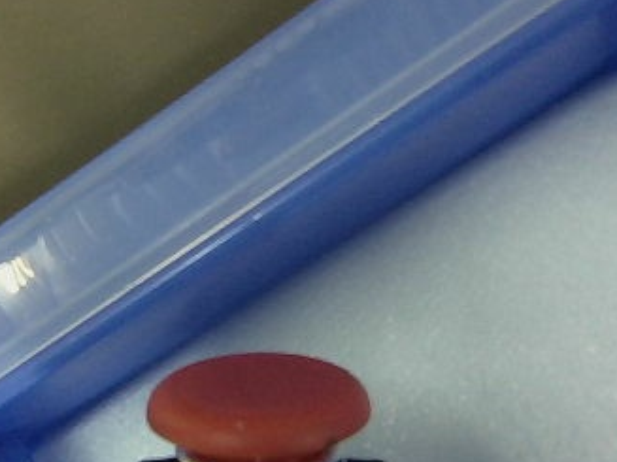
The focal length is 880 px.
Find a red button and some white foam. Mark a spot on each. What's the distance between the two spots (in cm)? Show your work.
Red button: at (244, 415), depth ≈ 14.3 cm
White foam: at (561, 327), depth ≈ 21.1 cm
Difference in the image plane ≈ 7.9 cm
Depth difference = 21.1 - 14.3 = 6.8 cm
Straight-line distance = √(difference in the image plane² + depth difference²) = √(7.9² + 6.8²) = 10.4 cm
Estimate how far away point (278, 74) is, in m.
0.180
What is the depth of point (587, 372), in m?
0.212
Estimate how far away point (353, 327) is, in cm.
21.6
